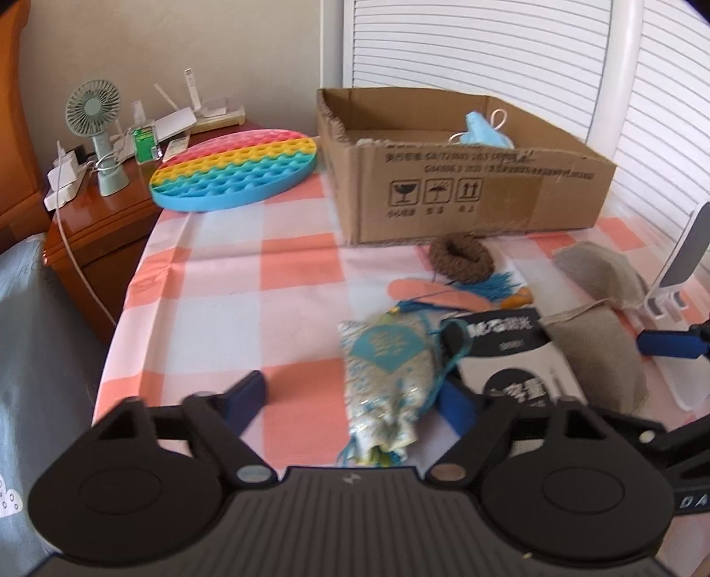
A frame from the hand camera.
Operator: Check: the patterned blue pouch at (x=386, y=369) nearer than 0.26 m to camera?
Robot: Yes
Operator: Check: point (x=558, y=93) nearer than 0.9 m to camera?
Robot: Yes
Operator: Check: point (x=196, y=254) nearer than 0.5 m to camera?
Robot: Yes
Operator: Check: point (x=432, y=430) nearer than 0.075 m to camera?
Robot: No
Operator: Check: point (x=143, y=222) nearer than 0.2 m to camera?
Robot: No
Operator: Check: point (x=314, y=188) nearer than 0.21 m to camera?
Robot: No
